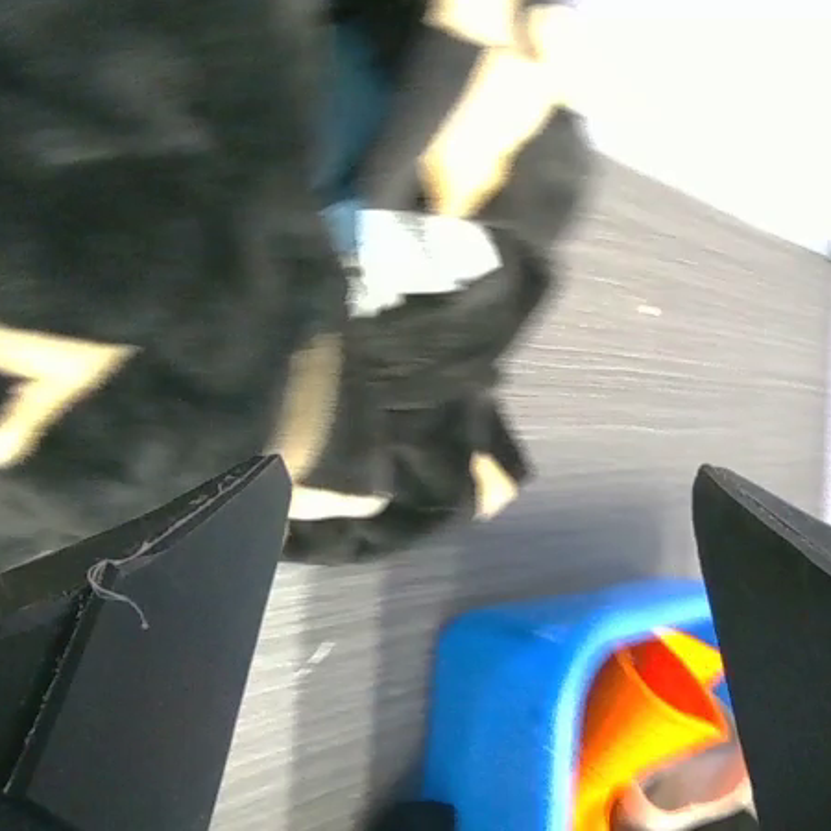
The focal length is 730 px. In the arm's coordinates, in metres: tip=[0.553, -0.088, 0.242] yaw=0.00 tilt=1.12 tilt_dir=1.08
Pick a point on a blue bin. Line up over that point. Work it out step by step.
Blue bin: pixel (517, 665)
Going straight down, the gripper lands at: (238, 449)
Gap right in the image ≈ 0.159 m
Gap up in the image ≈ -0.113 m
Image right, in the arm's axes = (cos(yaw), sin(yaw)) = (cos(0.00), sin(0.00)) = (1.000, 0.000)
Image up, in the arm's axes = (-sin(yaw), cos(yaw)) = (0.000, 1.000)
Move = gap right · image right + gap up · image up = 0.159 · (1.000, 0.000) + (-0.113) · (0.000, 1.000) = (0.159, -0.113) m
Goal = tip + move = (0.553, -0.088) + (0.159, -0.113) = (0.712, -0.201) m
Length of the move = √(0.159² + (-0.113)²) = 0.195 m
Lined up before the move (within 0.02 m)? 0.195 ≥ 0.02, so no
